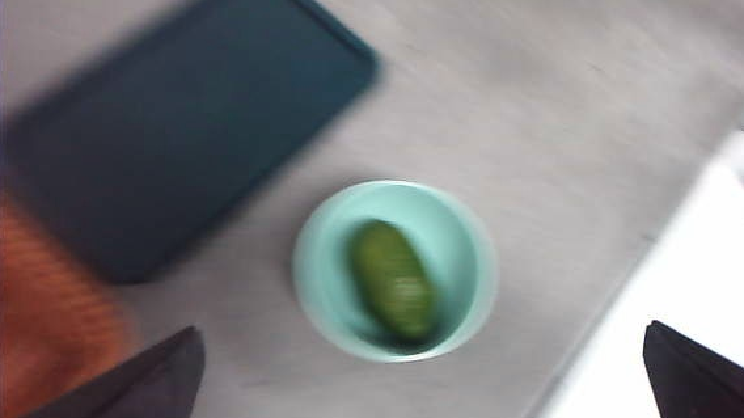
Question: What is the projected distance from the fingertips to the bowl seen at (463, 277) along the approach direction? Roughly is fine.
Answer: Approx. 26 centimeters

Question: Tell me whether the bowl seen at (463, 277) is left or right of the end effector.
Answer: Right

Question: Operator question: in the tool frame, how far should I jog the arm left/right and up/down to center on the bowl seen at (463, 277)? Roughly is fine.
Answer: Right: 2 centimeters; down: 12 centimeters

